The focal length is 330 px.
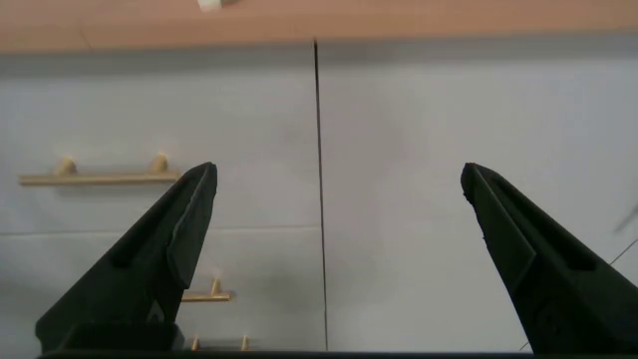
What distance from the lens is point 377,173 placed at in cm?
30.8

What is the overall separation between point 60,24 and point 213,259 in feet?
0.969

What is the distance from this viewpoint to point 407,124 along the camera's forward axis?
0.264 meters

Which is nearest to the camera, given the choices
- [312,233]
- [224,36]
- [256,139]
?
[224,36]

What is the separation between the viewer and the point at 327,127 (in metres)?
0.266

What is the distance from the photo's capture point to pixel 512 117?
0.262m

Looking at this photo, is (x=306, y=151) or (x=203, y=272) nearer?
(x=306, y=151)

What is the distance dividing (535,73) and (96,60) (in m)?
0.310

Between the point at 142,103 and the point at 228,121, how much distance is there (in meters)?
0.064

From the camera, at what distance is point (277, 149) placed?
282 millimetres

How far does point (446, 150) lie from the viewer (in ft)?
0.942

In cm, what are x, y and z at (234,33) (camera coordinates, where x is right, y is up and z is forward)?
(-5.0, 8.7, 19.7)

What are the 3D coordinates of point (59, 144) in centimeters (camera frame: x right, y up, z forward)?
(-21.4, 2.7, 26.9)

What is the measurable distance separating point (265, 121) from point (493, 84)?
0.174 meters

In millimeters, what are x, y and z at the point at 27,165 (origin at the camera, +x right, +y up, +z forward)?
(-254, 11, 284)

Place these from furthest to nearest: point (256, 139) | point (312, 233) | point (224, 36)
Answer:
point (312, 233) > point (256, 139) > point (224, 36)

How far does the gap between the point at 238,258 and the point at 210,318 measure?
0.220 m

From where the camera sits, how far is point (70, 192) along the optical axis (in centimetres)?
31.2

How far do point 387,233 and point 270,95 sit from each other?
0.226 metres

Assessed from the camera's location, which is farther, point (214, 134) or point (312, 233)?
point (312, 233)

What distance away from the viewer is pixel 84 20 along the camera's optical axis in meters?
0.186

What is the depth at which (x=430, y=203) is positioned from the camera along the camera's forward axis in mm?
346

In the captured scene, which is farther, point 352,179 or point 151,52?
point 352,179
